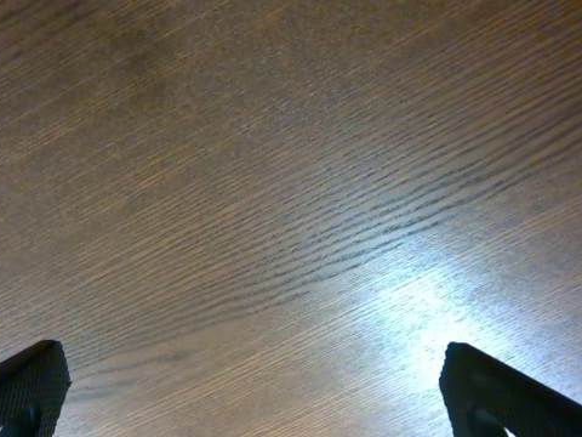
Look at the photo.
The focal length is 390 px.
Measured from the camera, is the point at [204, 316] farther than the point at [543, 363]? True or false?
False.
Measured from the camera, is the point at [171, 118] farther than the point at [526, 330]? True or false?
False.
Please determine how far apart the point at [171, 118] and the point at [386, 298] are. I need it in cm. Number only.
15.2
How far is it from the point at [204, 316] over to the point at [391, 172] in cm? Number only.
12.6
